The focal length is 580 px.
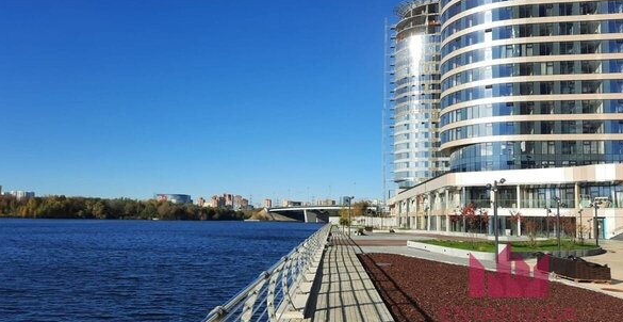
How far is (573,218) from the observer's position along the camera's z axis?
70497 mm

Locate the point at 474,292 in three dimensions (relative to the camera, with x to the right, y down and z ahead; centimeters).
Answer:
(515, 416, 1850)

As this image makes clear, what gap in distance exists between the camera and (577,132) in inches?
3067

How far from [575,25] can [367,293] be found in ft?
242

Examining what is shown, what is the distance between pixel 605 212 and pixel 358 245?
36495 millimetres

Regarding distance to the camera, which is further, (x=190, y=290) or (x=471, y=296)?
(x=190, y=290)

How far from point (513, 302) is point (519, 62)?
68.7 meters

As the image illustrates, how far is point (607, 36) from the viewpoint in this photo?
255 feet

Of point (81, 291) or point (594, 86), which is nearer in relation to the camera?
point (81, 291)

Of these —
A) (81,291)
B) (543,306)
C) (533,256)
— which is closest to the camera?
(543,306)

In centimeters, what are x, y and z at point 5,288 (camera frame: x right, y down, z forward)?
(-1522, 634, 2887)

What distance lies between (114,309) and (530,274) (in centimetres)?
1723

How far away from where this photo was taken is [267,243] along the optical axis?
2953 inches

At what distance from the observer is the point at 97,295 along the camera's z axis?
2652 centimetres

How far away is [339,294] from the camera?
17.0 meters

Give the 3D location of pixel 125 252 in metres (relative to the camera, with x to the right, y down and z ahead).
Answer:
(-17.45, 8.52, 54.36)

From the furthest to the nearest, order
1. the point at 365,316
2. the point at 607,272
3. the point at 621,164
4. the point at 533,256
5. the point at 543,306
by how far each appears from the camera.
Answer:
the point at 621,164 → the point at 533,256 → the point at 607,272 → the point at 543,306 → the point at 365,316

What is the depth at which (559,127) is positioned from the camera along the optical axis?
78373mm

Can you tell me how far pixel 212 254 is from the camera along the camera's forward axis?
52.7 m

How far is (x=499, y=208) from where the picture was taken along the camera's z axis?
77980 millimetres

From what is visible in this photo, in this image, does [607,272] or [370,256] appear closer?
[607,272]

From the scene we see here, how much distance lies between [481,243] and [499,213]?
1459 inches

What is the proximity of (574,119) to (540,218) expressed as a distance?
14607 mm
